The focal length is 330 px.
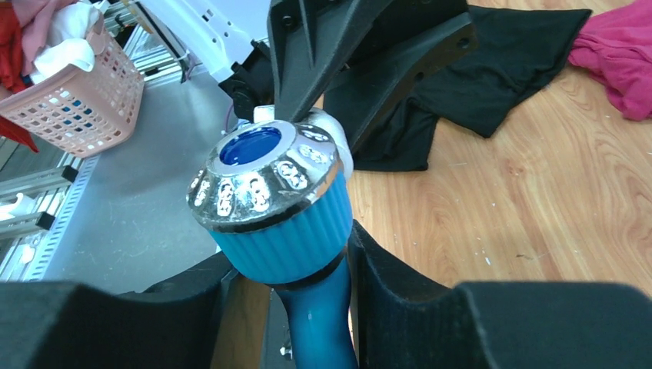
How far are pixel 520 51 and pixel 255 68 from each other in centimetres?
37.3

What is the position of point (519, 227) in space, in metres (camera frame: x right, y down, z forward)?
(0.216, 0.050, 0.361)

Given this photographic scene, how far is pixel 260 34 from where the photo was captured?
1.498 feet

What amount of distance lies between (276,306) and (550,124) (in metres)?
0.41

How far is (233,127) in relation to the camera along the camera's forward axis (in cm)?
60.7

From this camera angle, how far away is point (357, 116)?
7.84 inches

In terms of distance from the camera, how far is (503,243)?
0.36 m

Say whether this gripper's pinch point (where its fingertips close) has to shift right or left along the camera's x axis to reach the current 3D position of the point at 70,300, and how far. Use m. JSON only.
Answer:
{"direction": "left", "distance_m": 0.020}

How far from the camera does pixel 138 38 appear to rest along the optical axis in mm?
1001

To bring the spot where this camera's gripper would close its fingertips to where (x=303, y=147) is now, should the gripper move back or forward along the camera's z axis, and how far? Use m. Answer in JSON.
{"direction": "back", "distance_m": 0.075}

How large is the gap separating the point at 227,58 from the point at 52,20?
0.46 meters

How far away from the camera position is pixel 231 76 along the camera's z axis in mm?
425

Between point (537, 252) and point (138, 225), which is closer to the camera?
point (537, 252)

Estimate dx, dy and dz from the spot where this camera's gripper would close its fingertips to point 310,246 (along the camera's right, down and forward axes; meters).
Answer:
(0.003, -0.005, -0.074)

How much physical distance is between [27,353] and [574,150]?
48.9cm

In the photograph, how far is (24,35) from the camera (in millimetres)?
599

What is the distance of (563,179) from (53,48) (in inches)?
32.37

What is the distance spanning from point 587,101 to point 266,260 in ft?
1.67

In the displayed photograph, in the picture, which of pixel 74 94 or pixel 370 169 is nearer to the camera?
pixel 370 169

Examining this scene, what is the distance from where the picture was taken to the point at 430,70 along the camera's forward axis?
20.2 cm

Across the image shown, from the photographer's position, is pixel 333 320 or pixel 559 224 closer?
pixel 333 320

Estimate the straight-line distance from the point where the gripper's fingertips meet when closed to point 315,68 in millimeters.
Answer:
82

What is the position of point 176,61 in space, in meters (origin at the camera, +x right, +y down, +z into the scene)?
(-0.341, -0.283, 0.765)

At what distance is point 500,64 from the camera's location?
46.5 centimetres

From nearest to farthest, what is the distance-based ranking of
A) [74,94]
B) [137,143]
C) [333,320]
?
[333,320] < [74,94] < [137,143]

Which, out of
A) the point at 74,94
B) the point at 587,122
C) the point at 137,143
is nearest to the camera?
the point at 587,122

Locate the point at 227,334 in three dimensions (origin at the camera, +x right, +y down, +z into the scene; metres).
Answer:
(-0.022, 0.035, 0.075)
